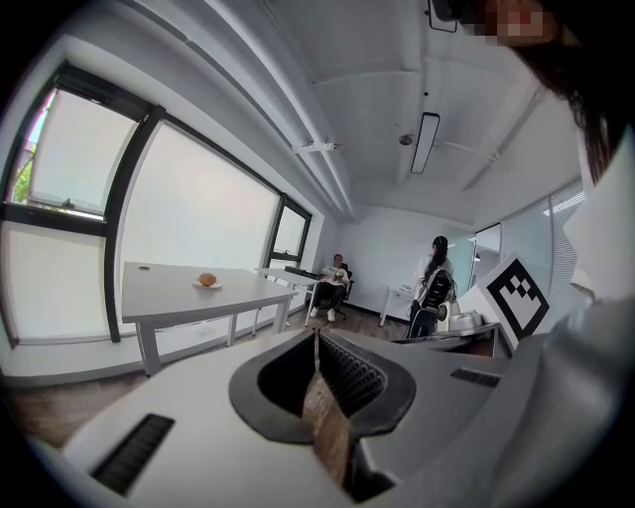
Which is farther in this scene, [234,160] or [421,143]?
[421,143]

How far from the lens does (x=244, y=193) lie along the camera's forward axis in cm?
147.3

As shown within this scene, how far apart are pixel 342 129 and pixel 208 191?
2275 mm

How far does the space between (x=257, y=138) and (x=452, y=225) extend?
3.806 m

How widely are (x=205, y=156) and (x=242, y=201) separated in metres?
0.592

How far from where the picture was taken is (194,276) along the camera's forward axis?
2.230 ft

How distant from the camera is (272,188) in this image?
1.756 meters

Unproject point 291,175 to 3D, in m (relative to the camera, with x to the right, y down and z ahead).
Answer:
(-0.298, -0.909, 1.606)

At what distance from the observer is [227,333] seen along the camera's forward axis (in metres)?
1.227

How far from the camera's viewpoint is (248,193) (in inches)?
59.94

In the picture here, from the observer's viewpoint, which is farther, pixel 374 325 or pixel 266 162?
pixel 374 325

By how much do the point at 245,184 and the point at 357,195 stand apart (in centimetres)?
270.2

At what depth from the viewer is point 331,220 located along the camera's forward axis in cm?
302.0

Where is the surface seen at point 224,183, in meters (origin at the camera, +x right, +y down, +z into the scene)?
(-0.886, -0.679, 1.231)

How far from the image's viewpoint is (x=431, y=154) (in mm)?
1979

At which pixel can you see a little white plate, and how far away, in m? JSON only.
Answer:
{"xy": [215, 286], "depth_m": 0.638}

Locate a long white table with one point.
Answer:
(175, 304)

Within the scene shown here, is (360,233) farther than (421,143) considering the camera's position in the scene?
Yes

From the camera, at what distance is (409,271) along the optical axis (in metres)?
2.824
